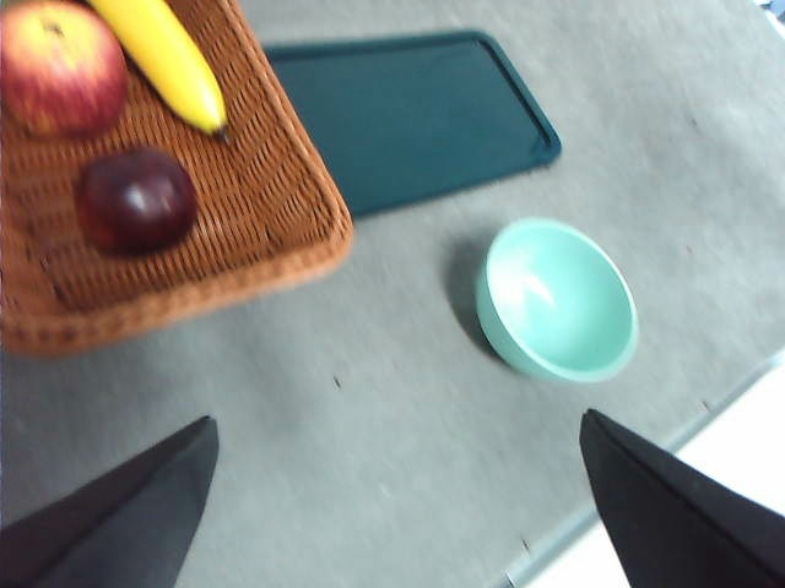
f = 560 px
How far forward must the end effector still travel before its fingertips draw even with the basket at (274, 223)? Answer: ~262 mm.
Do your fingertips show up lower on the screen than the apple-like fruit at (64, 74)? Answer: Yes.
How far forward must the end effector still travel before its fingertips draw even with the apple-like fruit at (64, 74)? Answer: ~218 mm.
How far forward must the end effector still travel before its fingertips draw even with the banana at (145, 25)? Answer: ~281 mm.
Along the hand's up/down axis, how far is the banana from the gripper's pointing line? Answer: Up 107 mm.
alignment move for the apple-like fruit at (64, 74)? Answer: Left 182 mm, up 77 mm.
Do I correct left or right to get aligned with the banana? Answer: Left.
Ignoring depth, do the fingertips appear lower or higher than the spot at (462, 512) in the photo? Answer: Higher.
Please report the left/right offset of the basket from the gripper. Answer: Left 87 mm.
